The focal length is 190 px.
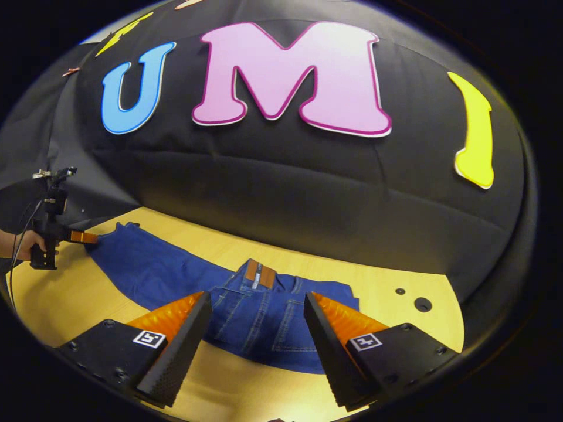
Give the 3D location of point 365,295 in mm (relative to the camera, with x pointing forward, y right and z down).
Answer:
(343, 186, 200)

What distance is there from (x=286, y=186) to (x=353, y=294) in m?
0.290

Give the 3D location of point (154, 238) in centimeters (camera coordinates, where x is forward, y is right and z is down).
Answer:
(38.6, -31.0, 7.8)

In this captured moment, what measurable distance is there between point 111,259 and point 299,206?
44.6 cm

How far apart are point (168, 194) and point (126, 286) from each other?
306mm

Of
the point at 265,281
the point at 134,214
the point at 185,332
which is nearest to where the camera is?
the point at 185,332

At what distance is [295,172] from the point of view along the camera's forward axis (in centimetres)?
33.7

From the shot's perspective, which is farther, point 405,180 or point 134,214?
point 134,214

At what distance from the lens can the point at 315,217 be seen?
382 millimetres

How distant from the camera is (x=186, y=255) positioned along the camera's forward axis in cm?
35.9

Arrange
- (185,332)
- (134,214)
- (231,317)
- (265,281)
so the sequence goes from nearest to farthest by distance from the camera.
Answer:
(185,332), (231,317), (265,281), (134,214)

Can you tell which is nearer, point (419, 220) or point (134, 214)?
point (419, 220)

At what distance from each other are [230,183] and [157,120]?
10.05 inches

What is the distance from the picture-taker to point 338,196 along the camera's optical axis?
0.346 meters

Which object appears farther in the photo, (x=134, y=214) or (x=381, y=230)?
(x=134, y=214)

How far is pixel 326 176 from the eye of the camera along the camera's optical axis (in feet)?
1.080

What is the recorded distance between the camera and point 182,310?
9.8cm

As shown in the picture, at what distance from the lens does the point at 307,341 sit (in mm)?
206

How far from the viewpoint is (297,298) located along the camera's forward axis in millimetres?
289

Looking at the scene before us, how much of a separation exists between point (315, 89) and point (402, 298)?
0.504 meters

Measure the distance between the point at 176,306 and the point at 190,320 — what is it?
2.4 centimetres

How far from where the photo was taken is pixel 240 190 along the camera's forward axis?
38.6 cm

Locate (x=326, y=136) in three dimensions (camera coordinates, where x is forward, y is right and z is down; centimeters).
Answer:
(28.9, 7.9, -14.1)
